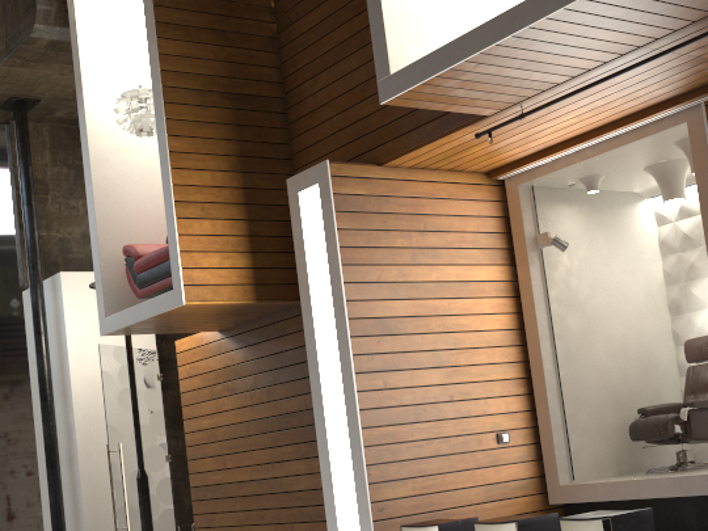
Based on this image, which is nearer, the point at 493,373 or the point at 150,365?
the point at 493,373

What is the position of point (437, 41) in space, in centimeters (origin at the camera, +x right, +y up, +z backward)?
(54, 145, -759)

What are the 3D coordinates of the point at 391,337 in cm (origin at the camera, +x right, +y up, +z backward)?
(28, -54, -866)

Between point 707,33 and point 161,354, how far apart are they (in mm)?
8577

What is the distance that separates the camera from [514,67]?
6984 mm

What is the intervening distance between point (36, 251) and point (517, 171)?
5588 millimetres

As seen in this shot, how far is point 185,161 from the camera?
9322mm

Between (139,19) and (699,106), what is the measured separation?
17.9 feet

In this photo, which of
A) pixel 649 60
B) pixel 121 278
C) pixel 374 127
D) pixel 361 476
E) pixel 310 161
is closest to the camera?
pixel 649 60

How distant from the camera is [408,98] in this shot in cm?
735

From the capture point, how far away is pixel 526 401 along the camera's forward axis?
932 centimetres

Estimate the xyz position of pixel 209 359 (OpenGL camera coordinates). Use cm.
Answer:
(-138, -91, -1111)

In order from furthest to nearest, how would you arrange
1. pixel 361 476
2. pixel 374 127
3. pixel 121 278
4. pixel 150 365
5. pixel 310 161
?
1. pixel 150 365
2. pixel 121 278
3. pixel 310 161
4. pixel 374 127
5. pixel 361 476

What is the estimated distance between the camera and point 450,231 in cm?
923

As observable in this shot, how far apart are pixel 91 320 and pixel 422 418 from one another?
16.5 feet

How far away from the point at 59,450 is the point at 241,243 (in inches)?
169

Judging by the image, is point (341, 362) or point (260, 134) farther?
point (260, 134)

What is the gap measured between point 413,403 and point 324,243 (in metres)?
1.37

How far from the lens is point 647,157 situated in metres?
9.09

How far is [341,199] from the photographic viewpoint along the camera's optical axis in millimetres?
8650

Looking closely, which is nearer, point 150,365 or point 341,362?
point 341,362

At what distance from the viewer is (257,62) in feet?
32.6

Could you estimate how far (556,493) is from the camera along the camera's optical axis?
913 cm
